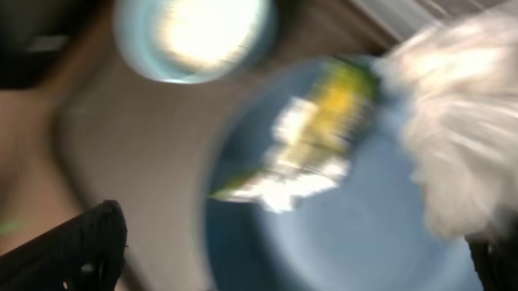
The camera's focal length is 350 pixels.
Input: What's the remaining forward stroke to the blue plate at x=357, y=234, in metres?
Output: About 0.115 metres along the axis.
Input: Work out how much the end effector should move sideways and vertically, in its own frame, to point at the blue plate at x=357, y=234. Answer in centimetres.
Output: The gripper should go 4.8 centimetres right and 11.7 centimetres down.
